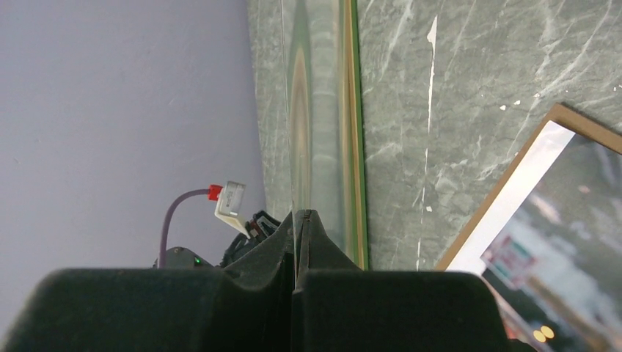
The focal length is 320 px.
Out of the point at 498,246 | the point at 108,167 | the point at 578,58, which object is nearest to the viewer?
the point at 578,58

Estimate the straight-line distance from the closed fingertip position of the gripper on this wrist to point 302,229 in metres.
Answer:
0.039

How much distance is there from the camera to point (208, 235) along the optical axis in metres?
0.791

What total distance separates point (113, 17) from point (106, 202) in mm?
362

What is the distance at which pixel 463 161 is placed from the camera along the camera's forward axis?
273mm

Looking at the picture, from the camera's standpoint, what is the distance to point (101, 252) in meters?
0.680

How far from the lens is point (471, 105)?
0.256 meters

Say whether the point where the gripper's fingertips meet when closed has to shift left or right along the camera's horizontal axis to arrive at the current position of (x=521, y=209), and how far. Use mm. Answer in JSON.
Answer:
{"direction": "right", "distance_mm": 156}

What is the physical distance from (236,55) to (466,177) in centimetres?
59.1

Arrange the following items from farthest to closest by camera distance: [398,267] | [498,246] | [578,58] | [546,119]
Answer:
[398,267], [498,246], [546,119], [578,58]

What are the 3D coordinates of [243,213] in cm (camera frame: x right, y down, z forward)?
(-18.8, 9.8, 81.2)

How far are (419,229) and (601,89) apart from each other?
196mm

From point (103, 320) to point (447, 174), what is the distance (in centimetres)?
29.6

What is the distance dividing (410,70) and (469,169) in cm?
10.9

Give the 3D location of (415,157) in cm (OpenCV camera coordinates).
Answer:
(10.0, -1.7, 32.1)

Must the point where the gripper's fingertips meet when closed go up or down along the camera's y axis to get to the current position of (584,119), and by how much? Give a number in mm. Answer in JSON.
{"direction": "up", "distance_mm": 52}

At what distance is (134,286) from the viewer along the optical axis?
1.29 inches

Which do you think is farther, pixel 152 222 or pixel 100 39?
pixel 152 222

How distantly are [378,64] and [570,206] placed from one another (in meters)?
0.220

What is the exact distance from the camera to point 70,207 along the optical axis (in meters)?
0.632

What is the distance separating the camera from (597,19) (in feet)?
0.583

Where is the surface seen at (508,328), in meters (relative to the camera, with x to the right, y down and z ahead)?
(0.158, 0.127, 0.258)

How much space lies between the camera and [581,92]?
0.190 m

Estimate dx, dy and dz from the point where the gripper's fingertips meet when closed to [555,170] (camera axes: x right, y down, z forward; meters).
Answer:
(0.163, -0.021, 0.059)

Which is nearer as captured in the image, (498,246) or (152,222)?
(498,246)

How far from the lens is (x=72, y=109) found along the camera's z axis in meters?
0.592

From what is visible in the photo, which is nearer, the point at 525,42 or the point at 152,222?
the point at 525,42
